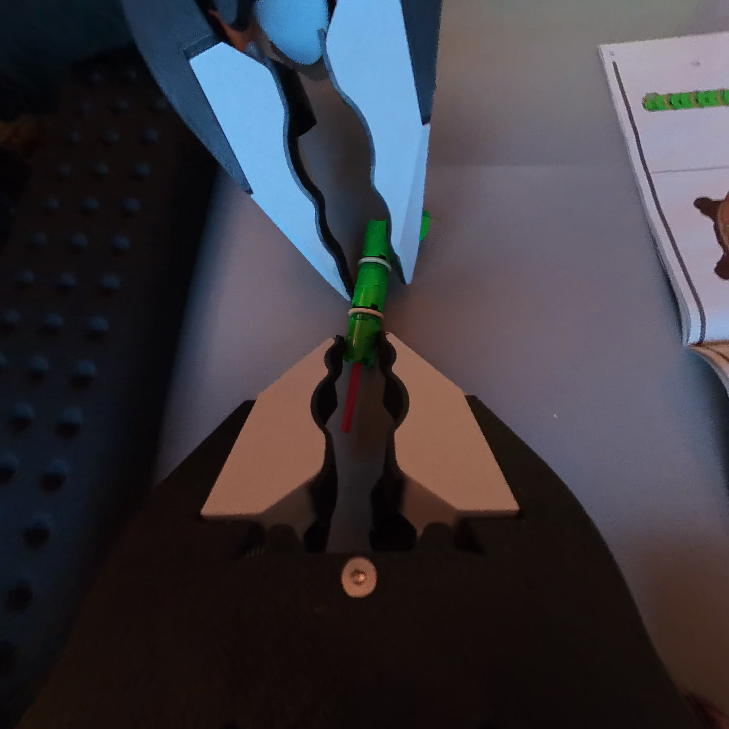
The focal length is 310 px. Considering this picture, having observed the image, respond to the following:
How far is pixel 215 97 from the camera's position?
0.344ft

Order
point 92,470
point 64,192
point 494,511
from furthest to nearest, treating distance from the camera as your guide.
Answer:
point 64,192
point 92,470
point 494,511

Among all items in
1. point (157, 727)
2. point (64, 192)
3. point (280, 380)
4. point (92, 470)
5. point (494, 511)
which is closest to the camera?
point (157, 727)

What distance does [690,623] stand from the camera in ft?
0.416

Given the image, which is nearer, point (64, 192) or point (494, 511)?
point (494, 511)

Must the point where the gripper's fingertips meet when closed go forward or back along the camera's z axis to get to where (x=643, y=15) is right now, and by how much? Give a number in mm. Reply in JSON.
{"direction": "forward", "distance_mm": 43}

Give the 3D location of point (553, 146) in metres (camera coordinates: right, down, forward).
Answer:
(0.111, -0.128, 0.179)

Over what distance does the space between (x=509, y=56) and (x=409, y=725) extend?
29.9cm

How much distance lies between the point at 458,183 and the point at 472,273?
56 millimetres

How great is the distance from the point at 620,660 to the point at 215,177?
24.6 centimetres

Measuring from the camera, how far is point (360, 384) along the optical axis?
155 mm

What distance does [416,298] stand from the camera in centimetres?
16.3

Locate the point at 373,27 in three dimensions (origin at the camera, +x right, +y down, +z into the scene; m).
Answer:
(0.003, -0.103, 0.093)

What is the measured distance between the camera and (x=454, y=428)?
8.3 centimetres

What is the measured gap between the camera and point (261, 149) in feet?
0.373

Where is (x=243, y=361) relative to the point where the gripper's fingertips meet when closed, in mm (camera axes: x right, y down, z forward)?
(-62, 12, 7)

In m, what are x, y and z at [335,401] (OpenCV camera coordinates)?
(-0.010, 0.013, 0.111)

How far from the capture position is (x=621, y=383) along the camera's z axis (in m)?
0.149

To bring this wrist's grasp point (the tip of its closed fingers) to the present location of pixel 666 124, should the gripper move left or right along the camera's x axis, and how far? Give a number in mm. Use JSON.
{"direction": "right", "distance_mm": 177}

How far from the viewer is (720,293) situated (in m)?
0.150

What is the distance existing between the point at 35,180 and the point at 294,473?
0.225 meters

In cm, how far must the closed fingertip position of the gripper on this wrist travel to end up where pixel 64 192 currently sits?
17.6

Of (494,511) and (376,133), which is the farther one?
(376,133)

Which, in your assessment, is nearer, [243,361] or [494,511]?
[494,511]

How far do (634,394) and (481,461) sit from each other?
126 mm

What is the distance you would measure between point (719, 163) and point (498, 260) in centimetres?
13.7

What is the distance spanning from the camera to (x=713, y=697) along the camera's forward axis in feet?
0.398
